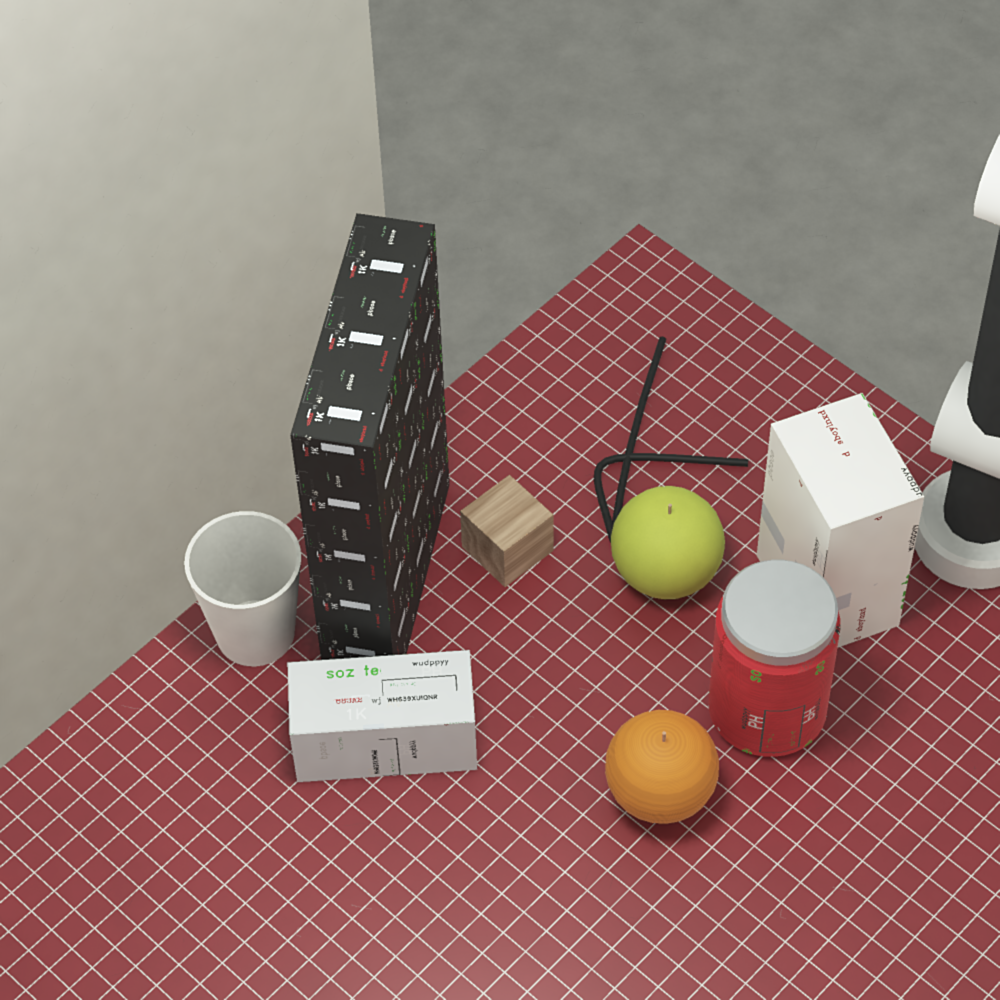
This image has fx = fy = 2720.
the jar @ (773, 658) camera depth (feet)	5.9
the cup @ (243, 576) z distance from camera (feet)	6.5
farthest of the surface at (713, 358) and the box @ (374, 441)	surface at (713, 358)
the box @ (374, 441) ↔ the cup @ (243, 576) distance (feet)	1.0
